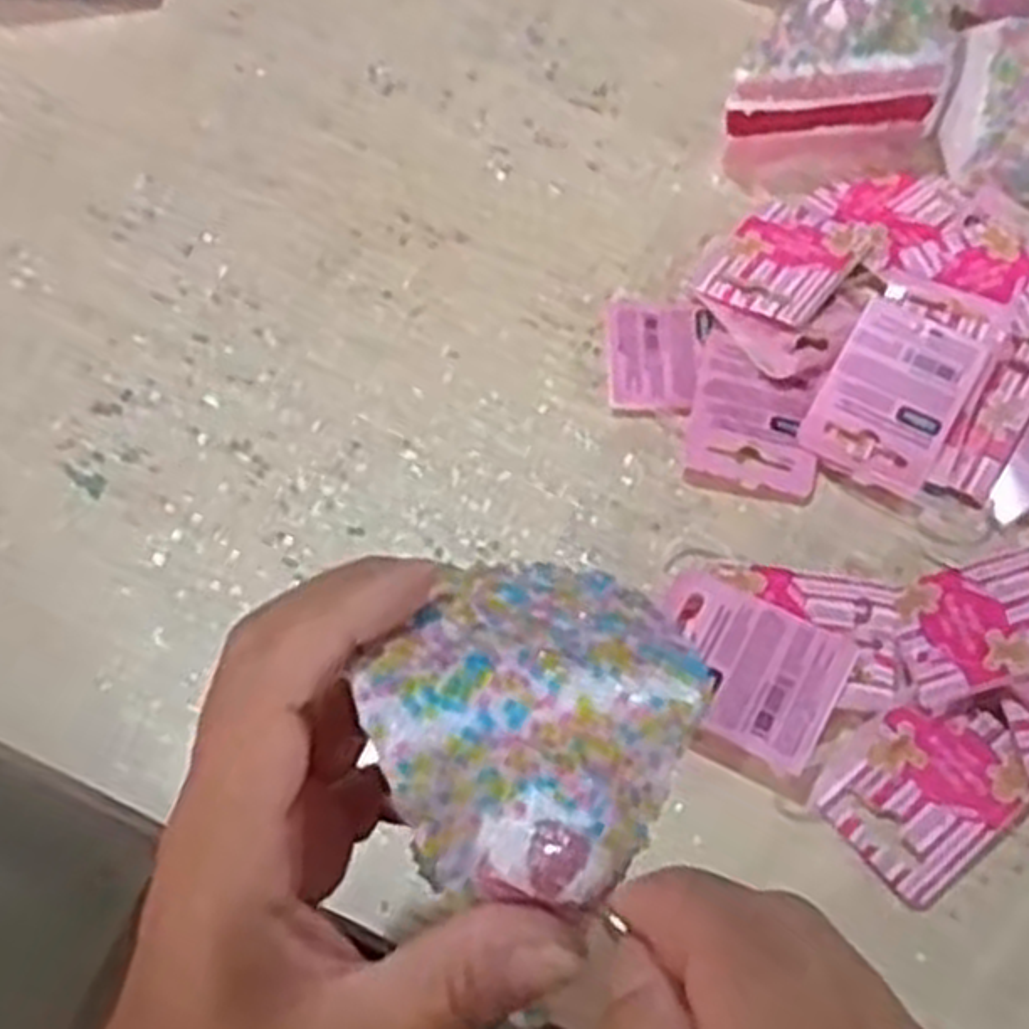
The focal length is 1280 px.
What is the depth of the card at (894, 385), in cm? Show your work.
Edges: (935, 320), (849, 476)
Actual size ≈ 6.1 cm
Size in pixels = √((935 - 849)² + (476 - 320)²) = 178 px
Distance = focal length × actual size / size in pixels = 1280 × 6.1 / 178 = 43.9 cm
